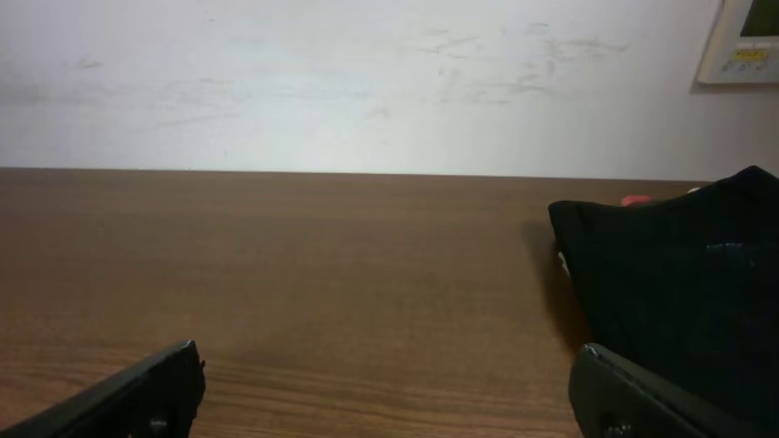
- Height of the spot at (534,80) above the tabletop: 14 cm
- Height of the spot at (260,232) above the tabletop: 0 cm
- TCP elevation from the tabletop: 17 cm
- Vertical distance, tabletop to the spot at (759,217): 4 cm
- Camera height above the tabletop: 25 cm
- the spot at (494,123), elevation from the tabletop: 8 cm
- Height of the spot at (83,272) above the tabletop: 0 cm
